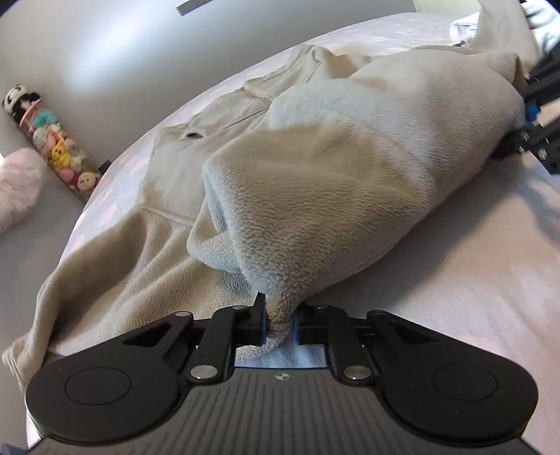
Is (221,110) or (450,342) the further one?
(221,110)

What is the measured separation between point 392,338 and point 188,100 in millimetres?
1989

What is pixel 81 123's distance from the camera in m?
1.41

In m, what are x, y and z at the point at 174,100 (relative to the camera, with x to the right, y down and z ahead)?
(-0.785, -0.978, 1.597)

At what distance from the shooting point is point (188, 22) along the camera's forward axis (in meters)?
1.25

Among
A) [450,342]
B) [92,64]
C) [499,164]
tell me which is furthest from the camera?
[92,64]

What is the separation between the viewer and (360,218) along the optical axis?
4.46 inches

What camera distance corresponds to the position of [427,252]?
0.520 feet

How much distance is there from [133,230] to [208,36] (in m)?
1.77

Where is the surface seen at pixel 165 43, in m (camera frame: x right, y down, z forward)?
(-0.809, -1.326, 1.299)

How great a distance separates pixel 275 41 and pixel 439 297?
77.67 inches

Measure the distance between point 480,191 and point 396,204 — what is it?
0.386 ft

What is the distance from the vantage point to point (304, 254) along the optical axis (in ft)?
0.36

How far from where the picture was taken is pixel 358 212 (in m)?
0.11

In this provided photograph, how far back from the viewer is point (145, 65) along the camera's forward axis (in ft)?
4.45

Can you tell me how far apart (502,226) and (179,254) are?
277mm

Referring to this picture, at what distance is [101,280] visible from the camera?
0.860ft

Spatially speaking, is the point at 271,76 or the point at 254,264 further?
the point at 271,76

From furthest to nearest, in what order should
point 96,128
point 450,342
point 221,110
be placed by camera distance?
point 96,128 → point 221,110 → point 450,342

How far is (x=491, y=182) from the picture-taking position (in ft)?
0.53

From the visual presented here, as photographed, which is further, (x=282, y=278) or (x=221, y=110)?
(x=221, y=110)

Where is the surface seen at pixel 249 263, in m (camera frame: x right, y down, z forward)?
(-0.014, 0.012, 0.109)

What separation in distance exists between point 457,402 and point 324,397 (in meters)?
0.03
